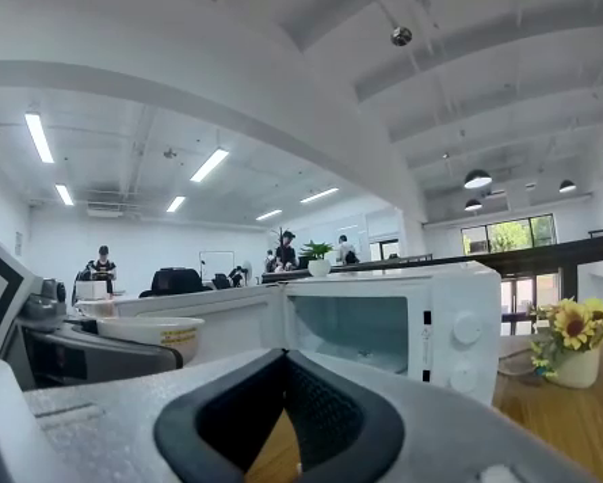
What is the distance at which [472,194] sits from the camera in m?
4.292

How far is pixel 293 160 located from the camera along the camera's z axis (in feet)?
13.092

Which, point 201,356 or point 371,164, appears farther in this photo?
point 371,164

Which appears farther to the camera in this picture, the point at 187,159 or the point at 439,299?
the point at 187,159

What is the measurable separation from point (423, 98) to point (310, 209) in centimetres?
345.0

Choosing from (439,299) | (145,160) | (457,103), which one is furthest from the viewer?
(145,160)

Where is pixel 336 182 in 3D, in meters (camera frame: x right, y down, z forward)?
(0.789, -1.321, 4.490)

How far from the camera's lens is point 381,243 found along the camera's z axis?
4590mm

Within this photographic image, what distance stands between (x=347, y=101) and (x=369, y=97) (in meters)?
0.376

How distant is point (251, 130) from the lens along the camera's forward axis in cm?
150.8

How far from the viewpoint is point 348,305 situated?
25.51 inches

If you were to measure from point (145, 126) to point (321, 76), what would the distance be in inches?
106.00

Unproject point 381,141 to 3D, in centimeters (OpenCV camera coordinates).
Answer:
(139.9, -174.7, 330.3)

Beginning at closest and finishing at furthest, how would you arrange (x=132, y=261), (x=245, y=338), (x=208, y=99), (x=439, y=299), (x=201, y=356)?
(x=439, y=299) → (x=201, y=356) → (x=245, y=338) → (x=208, y=99) → (x=132, y=261)

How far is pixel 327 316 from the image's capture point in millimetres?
639

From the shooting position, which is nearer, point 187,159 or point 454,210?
point 187,159

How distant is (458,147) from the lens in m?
3.431

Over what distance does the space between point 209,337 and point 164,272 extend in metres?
1.119

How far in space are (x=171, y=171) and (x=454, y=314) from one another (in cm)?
485.5

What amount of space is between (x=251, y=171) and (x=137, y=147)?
224.5 cm

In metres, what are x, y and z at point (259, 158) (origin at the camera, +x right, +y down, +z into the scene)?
(-0.805, -1.628, 3.799)

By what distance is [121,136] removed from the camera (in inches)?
97.17

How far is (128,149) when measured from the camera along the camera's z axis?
9.359ft
